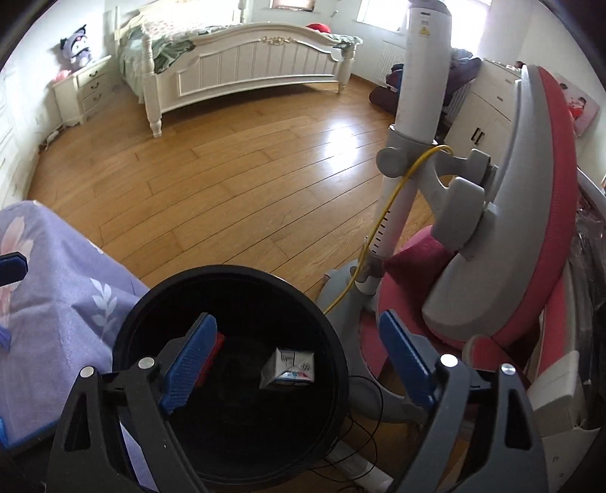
white bed position in the image: column 246, row 65
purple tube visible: no
pixel of the round black bin: column 339, row 364
d(point column 483, row 357, point column 301, row 143): 51.9 inches
measured distance point column 495, row 207 to point column 361, row 355: 18.1 inches
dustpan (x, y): can't see any dustpan
